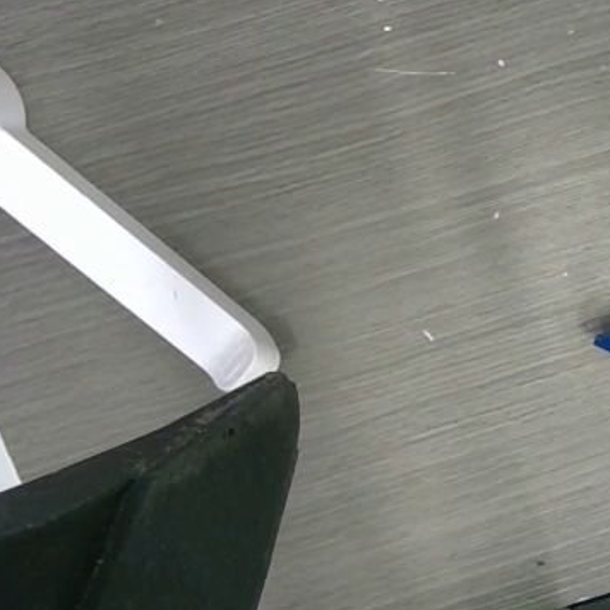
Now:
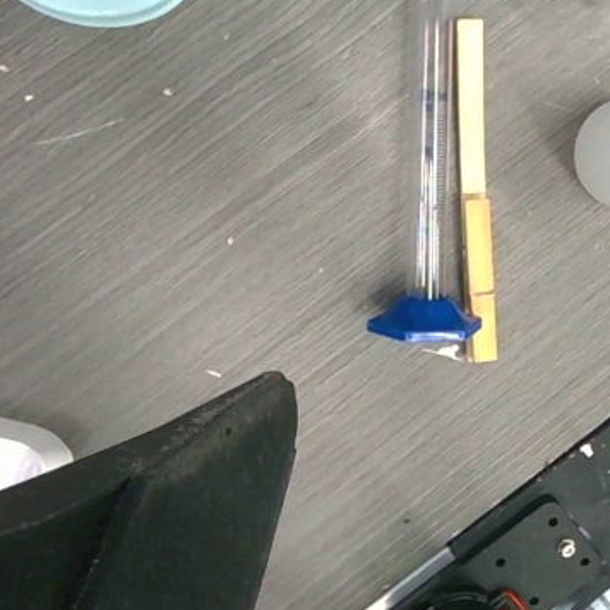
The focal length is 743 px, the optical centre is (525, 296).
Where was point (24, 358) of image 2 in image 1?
[277, 255]
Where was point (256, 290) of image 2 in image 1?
[499, 270]
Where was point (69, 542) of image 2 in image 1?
on the gripper
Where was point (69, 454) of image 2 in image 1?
[277, 356]
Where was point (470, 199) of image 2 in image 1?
out of view
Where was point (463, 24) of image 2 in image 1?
out of view
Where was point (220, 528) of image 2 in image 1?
on the gripper
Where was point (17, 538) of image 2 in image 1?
on the gripper
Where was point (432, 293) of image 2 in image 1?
out of view
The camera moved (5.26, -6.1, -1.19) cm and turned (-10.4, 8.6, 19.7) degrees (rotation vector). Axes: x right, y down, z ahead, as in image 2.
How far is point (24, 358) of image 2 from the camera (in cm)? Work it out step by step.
Same point in image 1: (277, 255)
Lens distortion: small
With the camera's turn undone = (277, 255) rotated by (10.4, -8.6, -19.7) degrees = (119, 227)
Parallax in y = 227 - 358 = -131 px
Pixels from centre = 227 - 296 = -69 px
Depth = (focal length · move down - pixels from centre · move ahead) / parallax = (743 · (-6.1) - (-69) · (-1.19)) / (-131) = (-4532.3 - 82.11) / (-131) = -4614.41 / (-131) = 35.2 cm
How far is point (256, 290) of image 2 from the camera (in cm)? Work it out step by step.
Same point in image 1: (499, 270)
Lens distortion: small
With the camera's turn undone = (499, 270) rotated by (10.4, -8.6, -19.7) degrees = (355, 164)
Parallax in y = 164 - 290 = -126 px
Pixels from centre = 164 - 296 = -132 px
Depth = (focal length · move down - pixels from centre · move ahead) / parallax = (743 · (-6.1) - (-132) · (-1.19)) / (-126) = (-4532.3 - 157.08) / (-126) = -4689.38 / (-126) = 37.2 cm
